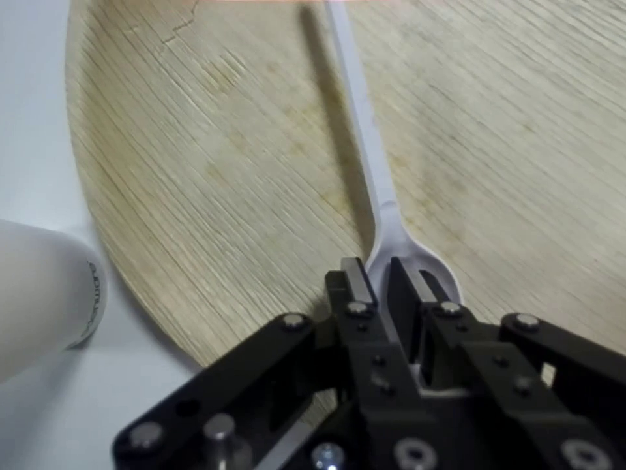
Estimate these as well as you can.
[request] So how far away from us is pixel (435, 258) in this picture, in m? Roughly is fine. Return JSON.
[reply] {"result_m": 0.18}
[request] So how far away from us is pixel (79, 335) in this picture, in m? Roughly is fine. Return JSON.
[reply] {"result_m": 0.20}
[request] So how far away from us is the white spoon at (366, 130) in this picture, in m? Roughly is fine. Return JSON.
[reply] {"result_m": 0.18}
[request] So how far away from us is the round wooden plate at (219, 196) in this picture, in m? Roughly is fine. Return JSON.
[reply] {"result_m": 0.19}
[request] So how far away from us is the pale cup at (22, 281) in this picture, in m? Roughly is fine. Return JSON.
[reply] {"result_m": 0.15}
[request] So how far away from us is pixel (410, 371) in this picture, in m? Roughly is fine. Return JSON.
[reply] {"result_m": 0.10}
